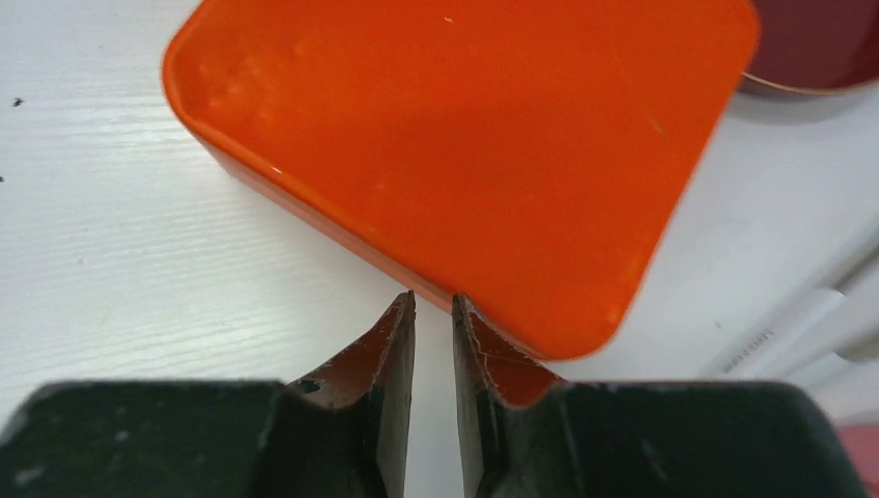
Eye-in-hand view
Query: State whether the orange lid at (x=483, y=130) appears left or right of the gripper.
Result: right
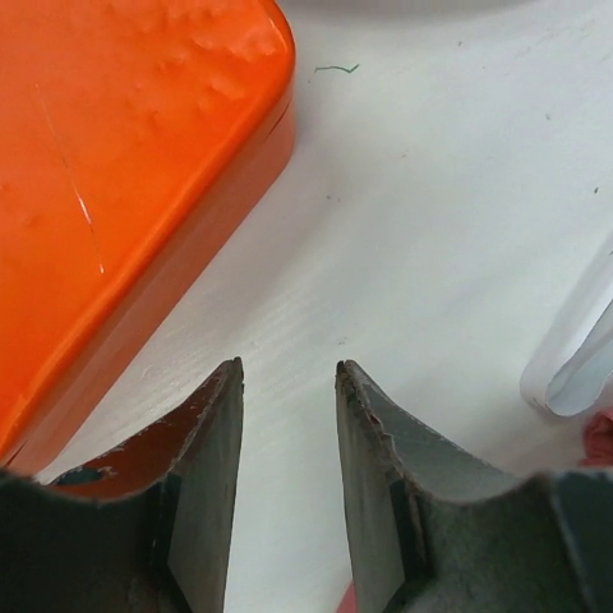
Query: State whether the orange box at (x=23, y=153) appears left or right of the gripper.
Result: left
